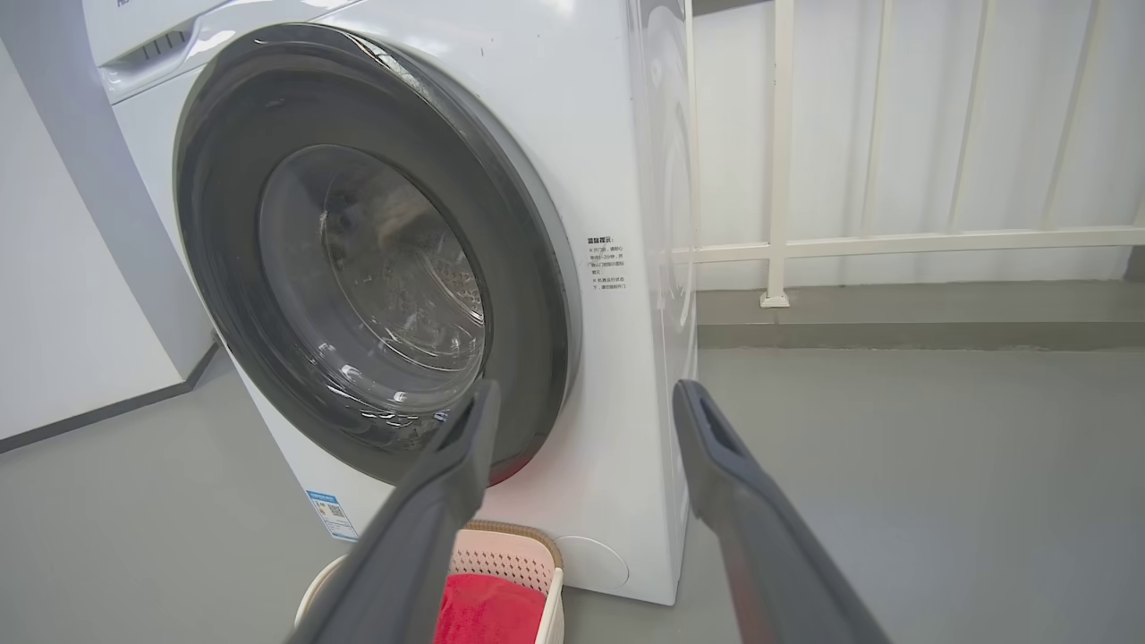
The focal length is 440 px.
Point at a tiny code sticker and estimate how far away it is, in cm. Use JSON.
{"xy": [606, 249], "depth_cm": 34.6}
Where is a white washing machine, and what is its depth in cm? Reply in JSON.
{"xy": [411, 155], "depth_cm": 33.6}
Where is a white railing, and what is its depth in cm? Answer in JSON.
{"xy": [1047, 235], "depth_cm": 84.3}
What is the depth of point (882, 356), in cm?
93.9
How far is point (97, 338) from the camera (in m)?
1.16
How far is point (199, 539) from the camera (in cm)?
74.9
